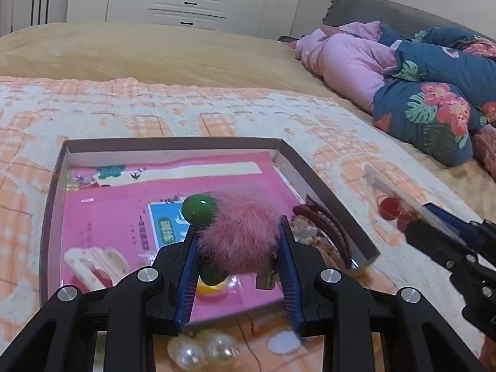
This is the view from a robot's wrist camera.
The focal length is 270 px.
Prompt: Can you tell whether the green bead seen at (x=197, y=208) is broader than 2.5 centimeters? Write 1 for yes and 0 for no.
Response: 0

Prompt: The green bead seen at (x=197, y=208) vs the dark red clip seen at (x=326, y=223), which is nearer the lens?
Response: The green bead

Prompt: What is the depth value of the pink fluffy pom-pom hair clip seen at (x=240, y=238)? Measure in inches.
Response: ~3.6 inches

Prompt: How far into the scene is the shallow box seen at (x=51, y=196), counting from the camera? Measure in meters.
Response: ~0.206 meters

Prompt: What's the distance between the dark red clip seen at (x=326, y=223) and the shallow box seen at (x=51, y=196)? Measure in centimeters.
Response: ~28.1 centimeters

